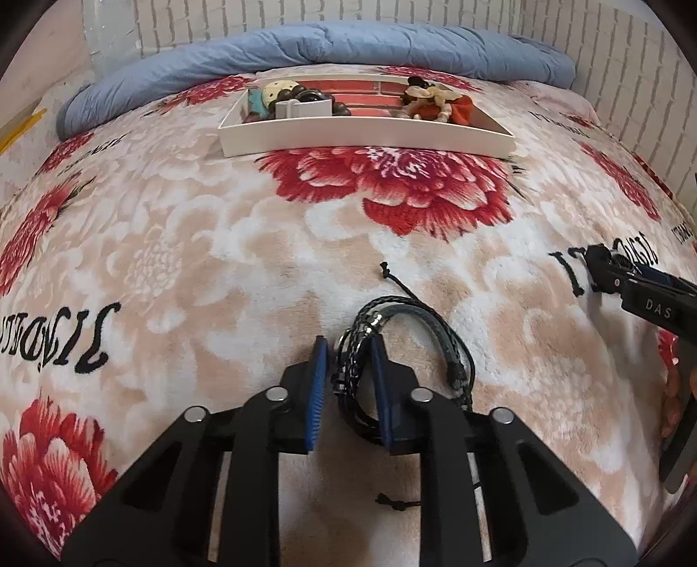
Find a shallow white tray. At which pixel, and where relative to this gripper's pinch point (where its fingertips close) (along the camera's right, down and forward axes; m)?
(362,140), offset (0.014, -0.171, 0.112)

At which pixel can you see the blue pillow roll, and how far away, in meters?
(331,48), 0.552 meters

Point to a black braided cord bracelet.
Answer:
(410,345)

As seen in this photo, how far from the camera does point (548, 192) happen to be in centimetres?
23.2

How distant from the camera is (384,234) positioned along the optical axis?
17.3 cm

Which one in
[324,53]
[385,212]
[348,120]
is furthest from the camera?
[324,53]

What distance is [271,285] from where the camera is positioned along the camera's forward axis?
0.147 meters

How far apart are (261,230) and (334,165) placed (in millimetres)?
94

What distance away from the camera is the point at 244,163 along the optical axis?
0.224m

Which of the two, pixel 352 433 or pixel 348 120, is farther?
pixel 348 120

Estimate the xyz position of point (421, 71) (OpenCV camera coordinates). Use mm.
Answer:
(207, -586, 581)

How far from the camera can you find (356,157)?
0.754 ft

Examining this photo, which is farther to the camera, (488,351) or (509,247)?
(509,247)

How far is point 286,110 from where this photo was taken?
216 mm

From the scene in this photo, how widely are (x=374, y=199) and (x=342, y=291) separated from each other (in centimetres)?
8.6

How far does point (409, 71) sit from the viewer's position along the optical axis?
0.566 meters

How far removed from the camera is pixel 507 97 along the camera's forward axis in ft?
1.724

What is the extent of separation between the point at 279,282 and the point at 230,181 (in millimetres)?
123

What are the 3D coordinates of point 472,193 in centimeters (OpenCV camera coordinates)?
(11.0, -7.5, 21.3)

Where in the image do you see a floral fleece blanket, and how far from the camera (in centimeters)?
(196, 244), 16.4 centimeters

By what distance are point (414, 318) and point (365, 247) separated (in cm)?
5.6
